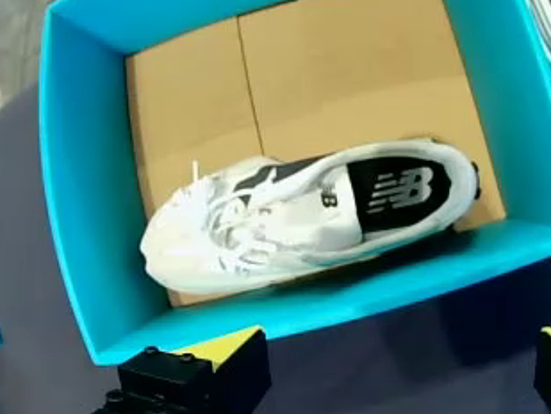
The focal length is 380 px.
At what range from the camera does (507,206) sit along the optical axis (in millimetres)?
297

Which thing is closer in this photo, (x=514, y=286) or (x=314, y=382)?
(x=514, y=286)

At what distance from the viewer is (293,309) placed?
0.811ft

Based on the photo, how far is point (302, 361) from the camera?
0.360 metres

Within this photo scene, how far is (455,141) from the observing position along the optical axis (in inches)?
12.50

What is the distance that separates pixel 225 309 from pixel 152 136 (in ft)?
0.641

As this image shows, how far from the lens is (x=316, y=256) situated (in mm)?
252

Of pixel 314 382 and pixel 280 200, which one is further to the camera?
pixel 314 382

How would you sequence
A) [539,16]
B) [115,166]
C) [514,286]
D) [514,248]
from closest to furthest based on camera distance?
[514,248]
[539,16]
[514,286]
[115,166]

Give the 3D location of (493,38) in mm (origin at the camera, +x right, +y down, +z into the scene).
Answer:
(159, -134, 233)

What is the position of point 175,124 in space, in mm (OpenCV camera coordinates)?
(-109, -83, 380)

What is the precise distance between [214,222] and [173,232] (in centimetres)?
4.6

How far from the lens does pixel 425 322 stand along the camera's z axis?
0.330m

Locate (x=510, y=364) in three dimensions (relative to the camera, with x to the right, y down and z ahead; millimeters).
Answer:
(232, 172, 310)

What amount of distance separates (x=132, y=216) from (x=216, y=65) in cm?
17.3

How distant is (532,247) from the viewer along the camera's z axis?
0.613ft

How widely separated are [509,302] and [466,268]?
168 mm

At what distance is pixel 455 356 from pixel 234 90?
13.65 inches

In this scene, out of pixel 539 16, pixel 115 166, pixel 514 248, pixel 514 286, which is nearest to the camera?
pixel 514 248

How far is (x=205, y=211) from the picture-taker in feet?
0.928

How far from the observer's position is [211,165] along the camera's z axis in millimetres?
372

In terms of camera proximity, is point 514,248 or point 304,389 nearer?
point 514,248

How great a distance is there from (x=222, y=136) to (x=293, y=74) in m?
0.092
